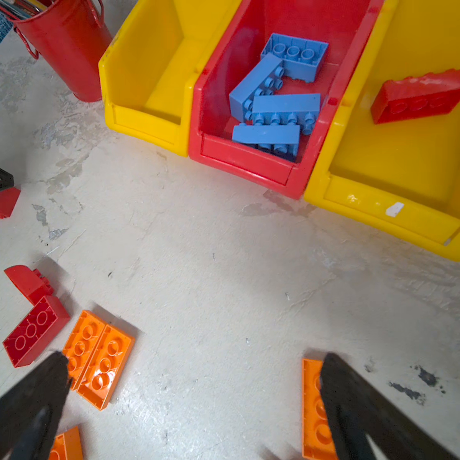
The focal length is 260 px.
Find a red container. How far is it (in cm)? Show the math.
Location: (337, 23)
Endpoints: (215, 49), (339, 101)
Apparent span = sqrt((339 - 215)^2 + (101 - 49)^2) = 134 px
Real span: about 11.9 cm
Depth = focal length * real span / apparent span = 260 * 11.9 / 134 = 23.1 cm
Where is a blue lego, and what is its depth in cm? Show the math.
Location: (301, 53)
Endpoints: (263, 49), (320, 63)
Apparent span = sqrt((320 - 263)^2 + (63 - 49)^2) = 59 px
Real span: about 6.5 cm
Depth = focal length * real span / apparent span = 260 * 6.5 / 59 = 28.6 cm
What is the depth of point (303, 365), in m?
0.210
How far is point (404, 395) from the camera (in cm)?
19.8
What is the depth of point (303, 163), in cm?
21.5
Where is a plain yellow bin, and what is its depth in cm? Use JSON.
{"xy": [434, 179], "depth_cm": 23.1}
